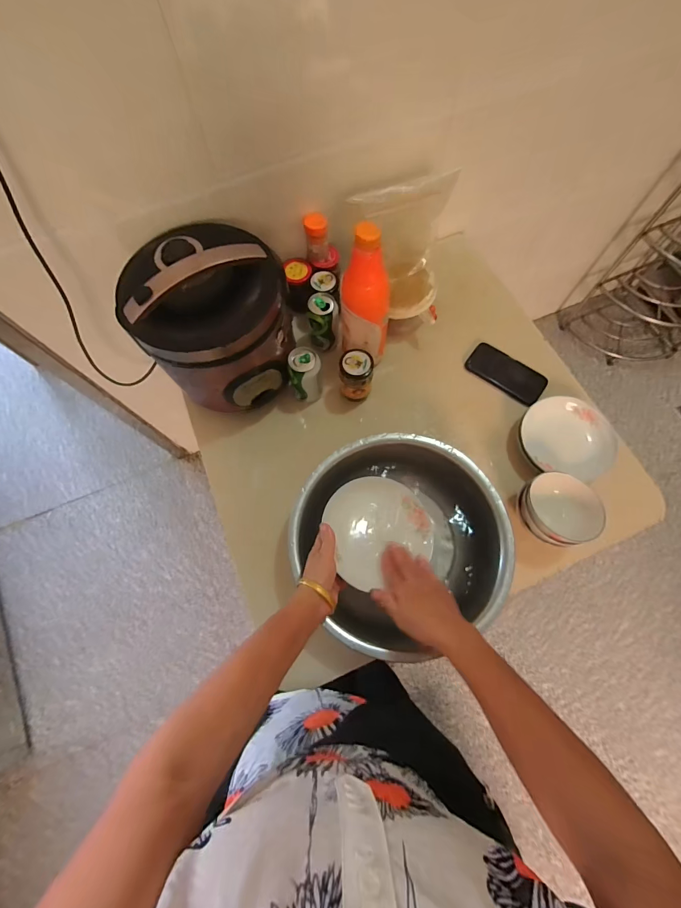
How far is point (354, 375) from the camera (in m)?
0.655
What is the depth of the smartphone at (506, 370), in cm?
73.2
